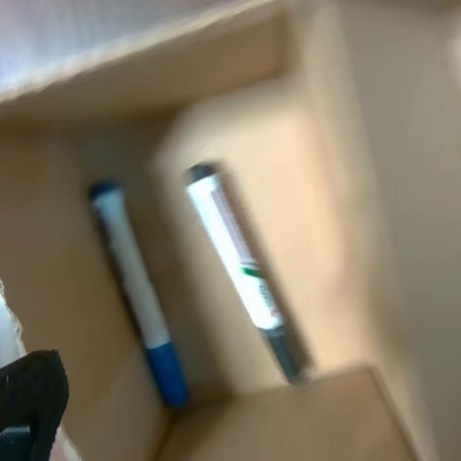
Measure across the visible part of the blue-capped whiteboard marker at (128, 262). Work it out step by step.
Real size ≈ 13.8 cm
Edge pixels: (102, 183), (177, 406)
Size in the image = √((177 − 102)² + (406 − 183)²) = 235 px
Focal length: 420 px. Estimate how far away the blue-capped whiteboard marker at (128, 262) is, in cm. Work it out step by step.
Depth = focal length × real size ÷ size in the image = 420 × 13.8 ÷ 235 = 24.7 cm
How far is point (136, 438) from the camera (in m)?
0.210
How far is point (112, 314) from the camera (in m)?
0.220
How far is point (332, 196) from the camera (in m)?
0.232
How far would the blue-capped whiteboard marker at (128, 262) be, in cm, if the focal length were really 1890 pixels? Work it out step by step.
Depth = focal length × real size ÷ size in the image = 1890 × 13.8 ÷ 235 = 111.0 cm
